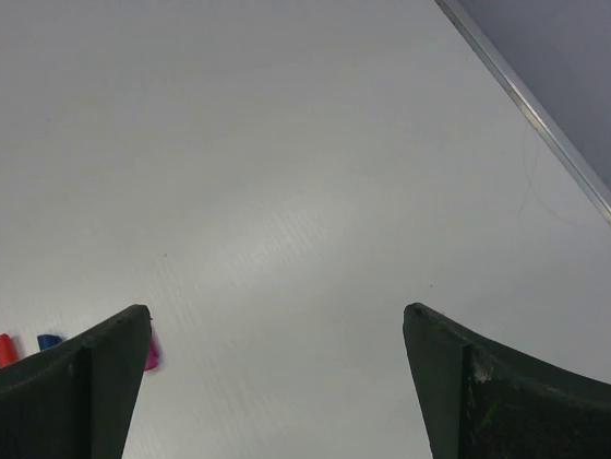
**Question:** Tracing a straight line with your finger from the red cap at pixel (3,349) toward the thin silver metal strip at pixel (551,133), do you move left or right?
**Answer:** Right.

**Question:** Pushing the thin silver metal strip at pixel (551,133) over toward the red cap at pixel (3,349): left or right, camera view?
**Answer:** Left.

